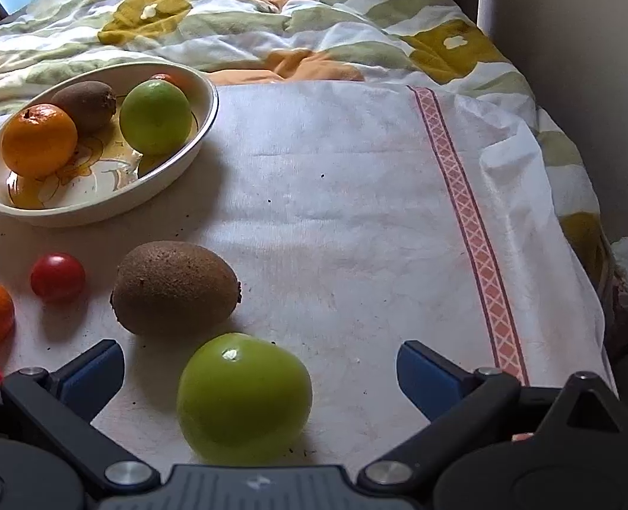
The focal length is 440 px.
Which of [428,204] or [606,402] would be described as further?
[428,204]

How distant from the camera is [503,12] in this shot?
1.055 m

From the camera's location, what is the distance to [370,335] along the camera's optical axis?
222 millimetres

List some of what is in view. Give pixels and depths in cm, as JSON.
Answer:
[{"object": "green apple", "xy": [245, 397], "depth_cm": 15.3}, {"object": "flowered quilt", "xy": [251, 24], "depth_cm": 78.6}]

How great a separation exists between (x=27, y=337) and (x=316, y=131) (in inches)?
9.88

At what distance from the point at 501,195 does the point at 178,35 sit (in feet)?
2.527

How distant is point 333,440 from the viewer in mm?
187

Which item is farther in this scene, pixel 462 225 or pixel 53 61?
pixel 53 61

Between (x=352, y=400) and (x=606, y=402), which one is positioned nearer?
(x=606, y=402)

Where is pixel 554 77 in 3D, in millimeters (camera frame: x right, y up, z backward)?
(589, 411, -886)

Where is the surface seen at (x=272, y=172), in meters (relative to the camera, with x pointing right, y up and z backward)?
(-0.028, 0.057, -0.302)

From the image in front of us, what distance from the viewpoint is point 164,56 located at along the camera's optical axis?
2.626 feet

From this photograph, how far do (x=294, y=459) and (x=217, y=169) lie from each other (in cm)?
20.4

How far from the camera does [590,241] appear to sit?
0.494m

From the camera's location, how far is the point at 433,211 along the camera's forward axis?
27.8 cm

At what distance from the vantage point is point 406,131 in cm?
33.2

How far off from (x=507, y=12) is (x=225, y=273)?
1.236 meters

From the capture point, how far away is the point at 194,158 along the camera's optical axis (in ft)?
1.028
